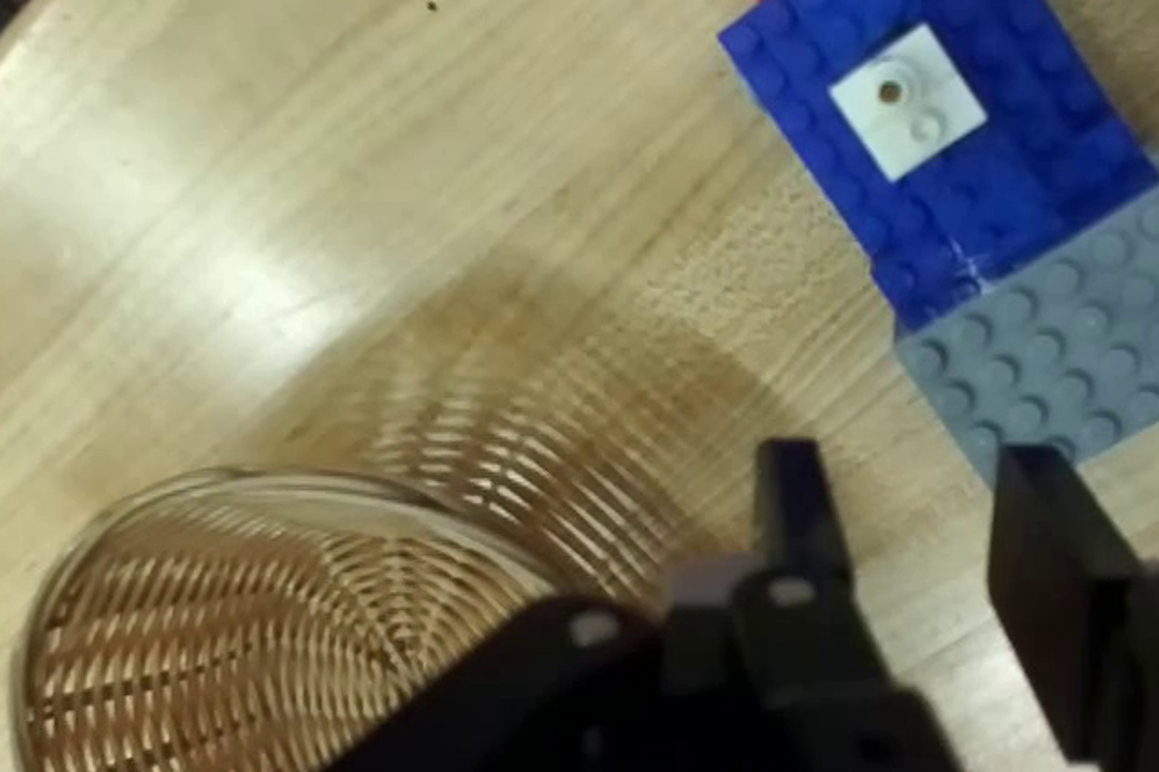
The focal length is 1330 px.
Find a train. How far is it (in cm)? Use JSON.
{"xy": [949, 100], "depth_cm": 19.0}
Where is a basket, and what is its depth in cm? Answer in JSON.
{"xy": [238, 647], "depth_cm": 32.1}
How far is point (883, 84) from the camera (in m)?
0.192
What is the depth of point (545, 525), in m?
0.305
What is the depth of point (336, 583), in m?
0.318
